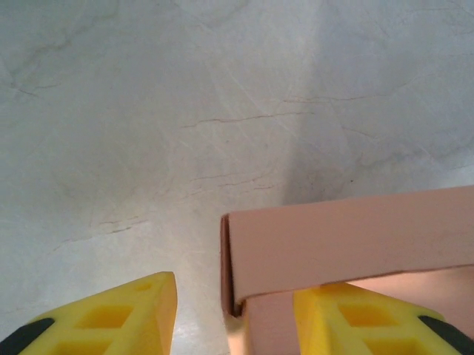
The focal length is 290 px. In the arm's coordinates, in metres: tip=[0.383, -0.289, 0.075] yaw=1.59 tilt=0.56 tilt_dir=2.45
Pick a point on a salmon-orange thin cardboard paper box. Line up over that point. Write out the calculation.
Salmon-orange thin cardboard paper box: pixel (321, 251)
Spot straight below the gripper: (194, 247)
Offset right in the picture ~ 0.016 m
Offset up in the picture ~ 0.016 m
Picture right, in the arm's axes = (cos(yaw), sin(yaw)) = (cos(1.59), sin(1.59)) = (-0.019, 1.000)
Picture up, in the arm's axes = (-sin(yaw), cos(yaw)) = (-1.000, -0.019)
Move = offset right * picture right + offset up * picture up = 0.016 * (-0.019, 1.000) + 0.016 * (-1.000, -0.019) = (-0.016, 0.016) m
New position = tip + move = (0.383, -0.289) + (-0.016, 0.016) = (0.367, -0.273) m
Distance to move = sqrt((-0.016)**2 + 0.016**2) = 0.023 m
Lined up before the move (within 0.02 m)? 0.023 >= 0.02, so no
